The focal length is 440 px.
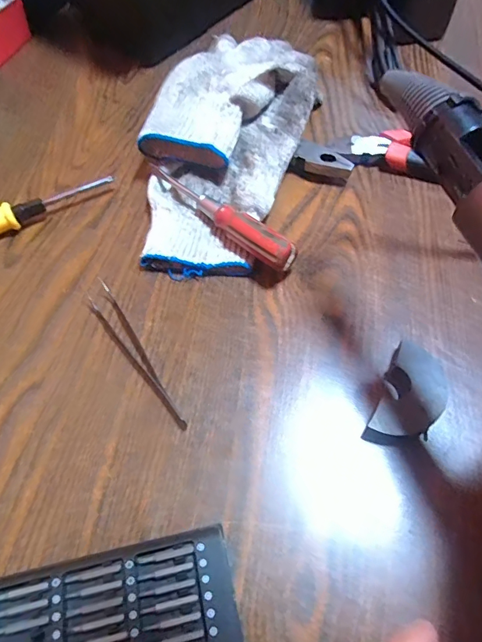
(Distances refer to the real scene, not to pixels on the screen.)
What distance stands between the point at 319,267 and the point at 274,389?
0.325ft

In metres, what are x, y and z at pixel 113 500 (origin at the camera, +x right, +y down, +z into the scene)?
(-0.070, 0.099, 0.240)

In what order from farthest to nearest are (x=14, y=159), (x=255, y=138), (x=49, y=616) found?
(x=14, y=159) > (x=255, y=138) > (x=49, y=616)

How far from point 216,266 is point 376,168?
0.17 m

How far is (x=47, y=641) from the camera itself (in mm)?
199

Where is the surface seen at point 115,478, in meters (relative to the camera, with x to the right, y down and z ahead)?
(-0.071, 0.089, 0.246)

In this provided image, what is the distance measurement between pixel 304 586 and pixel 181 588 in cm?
6.1

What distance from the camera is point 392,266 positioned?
0.32m

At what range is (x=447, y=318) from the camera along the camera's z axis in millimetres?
292

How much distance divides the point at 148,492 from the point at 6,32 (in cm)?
46.0

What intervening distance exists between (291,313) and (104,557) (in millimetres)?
178

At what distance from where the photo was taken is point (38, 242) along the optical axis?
330mm

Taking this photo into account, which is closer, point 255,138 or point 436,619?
point 436,619

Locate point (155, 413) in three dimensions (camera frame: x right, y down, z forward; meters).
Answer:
(-0.052, 0.056, 0.264)

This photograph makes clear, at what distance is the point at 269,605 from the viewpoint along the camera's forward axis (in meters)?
0.22

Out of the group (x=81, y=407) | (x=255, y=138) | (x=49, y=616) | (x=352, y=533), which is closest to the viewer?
(x=49, y=616)

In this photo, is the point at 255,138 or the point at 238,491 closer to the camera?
the point at 238,491

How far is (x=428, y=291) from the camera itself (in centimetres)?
30.4

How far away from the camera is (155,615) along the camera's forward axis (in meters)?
0.20

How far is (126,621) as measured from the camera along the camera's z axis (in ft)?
0.66

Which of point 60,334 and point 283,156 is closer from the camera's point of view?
point 60,334

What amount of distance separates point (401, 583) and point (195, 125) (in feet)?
1.05

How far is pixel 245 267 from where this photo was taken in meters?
0.30
